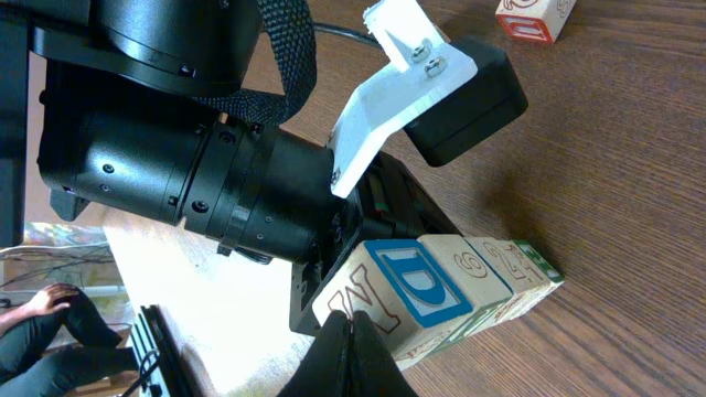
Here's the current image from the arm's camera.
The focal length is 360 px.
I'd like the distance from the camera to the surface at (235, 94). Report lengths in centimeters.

about 13.8 cm

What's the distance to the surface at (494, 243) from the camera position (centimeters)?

about 16.7 cm

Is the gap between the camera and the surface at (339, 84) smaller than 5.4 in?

no

